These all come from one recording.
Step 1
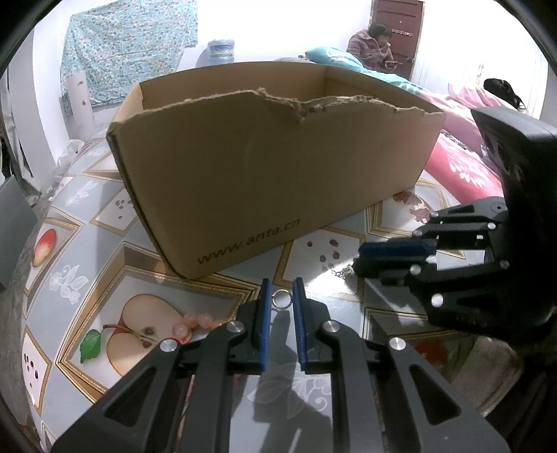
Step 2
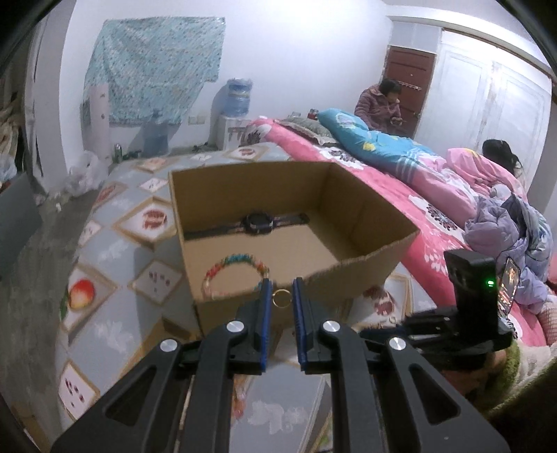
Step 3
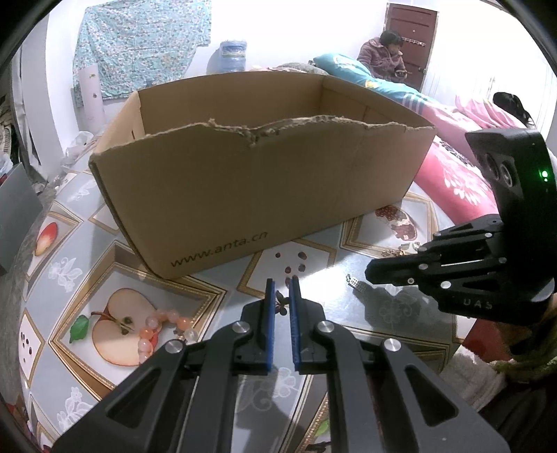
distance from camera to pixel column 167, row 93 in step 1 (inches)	7.8
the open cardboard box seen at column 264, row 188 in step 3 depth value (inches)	5.0
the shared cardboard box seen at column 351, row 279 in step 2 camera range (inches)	8.9
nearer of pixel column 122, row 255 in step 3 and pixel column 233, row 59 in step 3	pixel column 122, row 255 in step 3
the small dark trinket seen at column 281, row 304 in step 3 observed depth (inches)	6.1
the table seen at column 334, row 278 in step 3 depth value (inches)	6.8
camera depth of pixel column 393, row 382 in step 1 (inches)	2.0
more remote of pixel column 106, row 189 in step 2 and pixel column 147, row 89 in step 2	pixel column 147, row 89 in step 2
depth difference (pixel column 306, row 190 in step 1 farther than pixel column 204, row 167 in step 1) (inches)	1.9
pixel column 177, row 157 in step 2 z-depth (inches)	22.9
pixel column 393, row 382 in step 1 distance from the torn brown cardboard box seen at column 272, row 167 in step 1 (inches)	4.2
